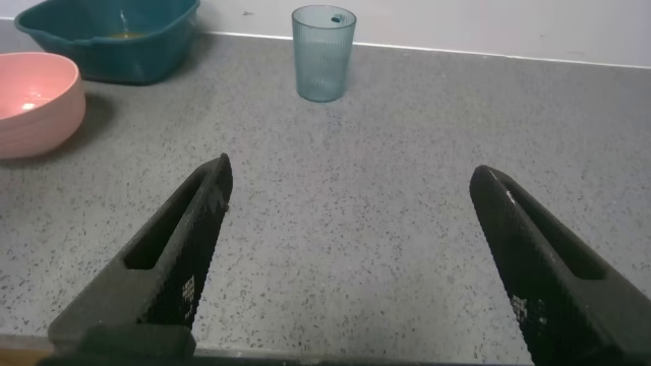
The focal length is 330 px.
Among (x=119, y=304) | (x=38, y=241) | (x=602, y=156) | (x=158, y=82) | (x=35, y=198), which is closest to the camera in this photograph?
(x=119, y=304)

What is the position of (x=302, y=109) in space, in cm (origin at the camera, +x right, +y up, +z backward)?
(-2.9, 10.9, -46.5)

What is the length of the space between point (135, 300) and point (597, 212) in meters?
0.444

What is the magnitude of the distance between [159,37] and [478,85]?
0.484m

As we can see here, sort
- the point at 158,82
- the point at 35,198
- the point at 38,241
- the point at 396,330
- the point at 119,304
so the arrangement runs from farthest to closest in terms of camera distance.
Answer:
1. the point at 158,82
2. the point at 35,198
3. the point at 38,241
4. the point at 396,330
5. the point at 119,304

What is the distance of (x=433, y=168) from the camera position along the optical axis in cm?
39.2

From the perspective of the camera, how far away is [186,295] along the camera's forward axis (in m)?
0.083

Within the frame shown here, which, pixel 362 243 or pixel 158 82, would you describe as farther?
pixel 158 82

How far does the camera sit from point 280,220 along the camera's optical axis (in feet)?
1.074

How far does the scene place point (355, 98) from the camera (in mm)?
493

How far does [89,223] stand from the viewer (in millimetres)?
313

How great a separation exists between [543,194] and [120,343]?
424 millimetres

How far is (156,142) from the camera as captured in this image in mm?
399

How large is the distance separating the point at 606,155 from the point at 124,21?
76.9 cm

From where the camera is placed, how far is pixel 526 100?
0.514 meters

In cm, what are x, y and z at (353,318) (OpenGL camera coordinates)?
(2.4, -10.5, -26.3)

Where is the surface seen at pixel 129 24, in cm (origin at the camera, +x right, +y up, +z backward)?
(-33.8, 28.2, -57.0)

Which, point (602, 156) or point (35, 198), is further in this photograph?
point (602, 156)

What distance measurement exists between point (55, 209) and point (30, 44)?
427 mm

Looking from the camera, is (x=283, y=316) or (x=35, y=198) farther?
(x=35, y=198)

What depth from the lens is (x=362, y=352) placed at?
0.806 feet

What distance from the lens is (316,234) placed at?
0.318 m

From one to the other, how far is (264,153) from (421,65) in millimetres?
347
